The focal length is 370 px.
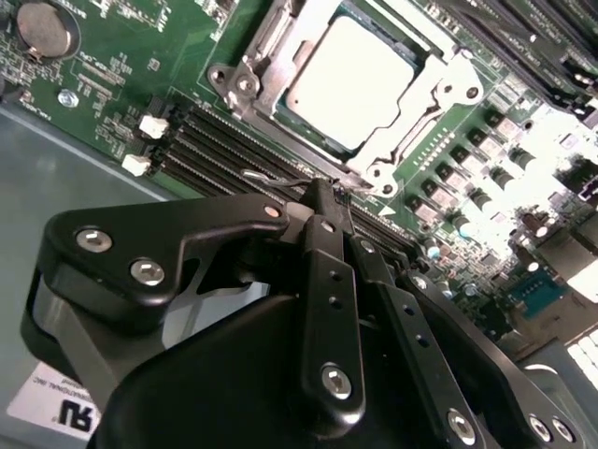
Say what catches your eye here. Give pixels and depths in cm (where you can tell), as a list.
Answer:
- silvery square cpu cover (267, 56): 14.9 cm
- thin wire lever (255, 175)
- dull grey square cpu (351, 79): 15.1 cm

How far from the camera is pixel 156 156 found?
0.17 metres

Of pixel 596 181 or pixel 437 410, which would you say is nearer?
pixel 437 410

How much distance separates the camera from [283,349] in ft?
0.24

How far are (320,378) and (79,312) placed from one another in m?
0.05

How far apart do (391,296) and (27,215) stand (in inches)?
7.70

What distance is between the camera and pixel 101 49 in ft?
0.51

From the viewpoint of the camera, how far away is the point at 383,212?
191 millimetres

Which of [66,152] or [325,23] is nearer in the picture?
[325,23]

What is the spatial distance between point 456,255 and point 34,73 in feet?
0.73

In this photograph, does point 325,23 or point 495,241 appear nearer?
point 325,23

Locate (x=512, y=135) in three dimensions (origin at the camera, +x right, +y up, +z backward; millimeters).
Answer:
(94, 38, -161)

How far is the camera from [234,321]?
3.01 inches

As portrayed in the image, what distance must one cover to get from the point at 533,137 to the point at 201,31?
154 mm

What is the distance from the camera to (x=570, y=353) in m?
0.18

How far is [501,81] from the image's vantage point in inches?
6.17

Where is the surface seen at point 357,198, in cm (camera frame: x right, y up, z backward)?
(3.0, 1.2, -18.7)

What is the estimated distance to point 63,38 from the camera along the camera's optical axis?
147 millimetres
